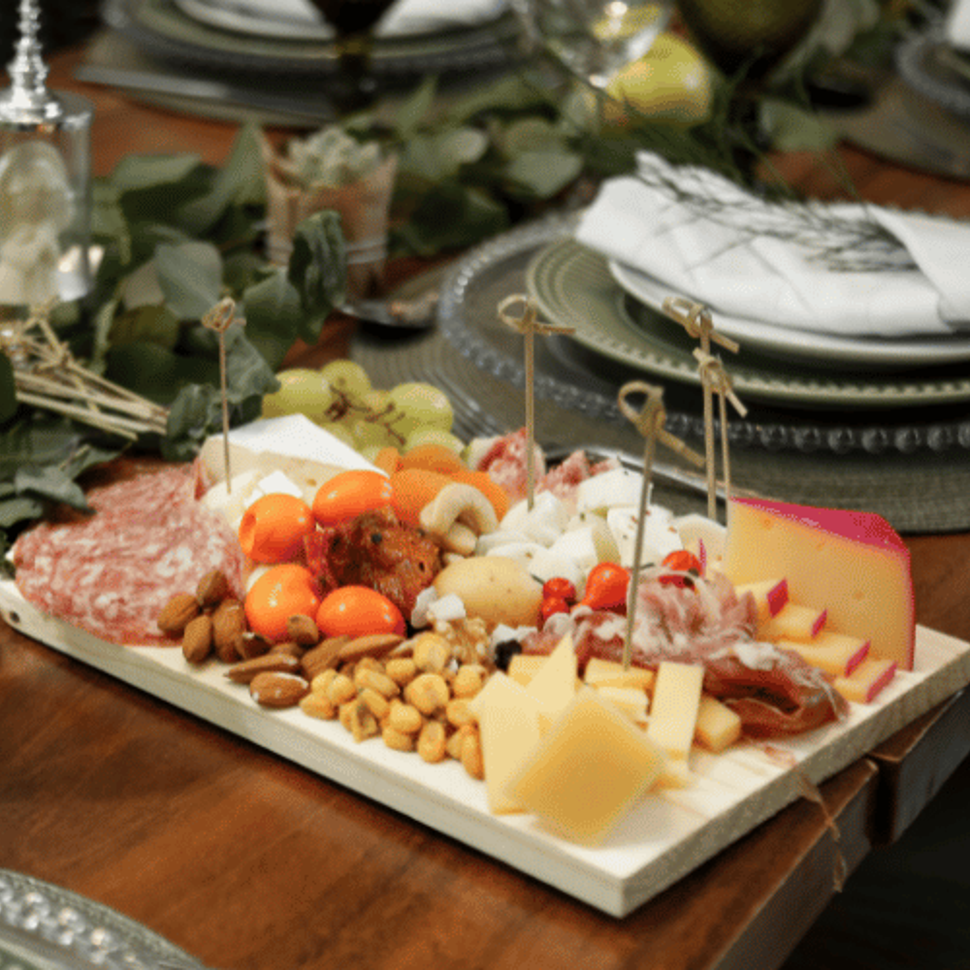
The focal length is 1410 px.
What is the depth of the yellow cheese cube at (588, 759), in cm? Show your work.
Opposite edges: (632, 722), (543, 826)
True size ~ 5.6 cm
Apparent size = sqrt((632 - 543)**2 + (826 - 722)**2) = 137 px
Distance from the camera = focal length * true size / apparent size = 1410 * 5.6 / 137 = 57.6 cm
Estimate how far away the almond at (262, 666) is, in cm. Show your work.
Opposite edges: (226, 676), (298, 659)
True size ~ 3.5 cm
Apparent size = sqrt((298 - 226)**2 + (676 - 659)**2) = 74 px
Distance from the camera = focal length * true size / apparent size = 1410 * 3.5 / 74 = 66.7 cm
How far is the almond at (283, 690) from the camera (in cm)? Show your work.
Opposite edges: (249, 690), (309, 690)
True size ~ 2.8 cm
Apparent size = 309 - 249 = 60 px
Distance from the camera = focal length * true size / apparent size = 1410 * 2.8 / 60 = 65.8 cm
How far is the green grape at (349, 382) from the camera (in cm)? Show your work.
Opposite edges: (333, 360), (363, 399)
True size ~ 3.3 cm
Apparent size = sqrt((363 - 333)**2 + (399 - 360)**2) = 49 px
Distance from the camera = focal length * true size / apparent size = 1410 * 3.3 / 49 = 95.0 cm
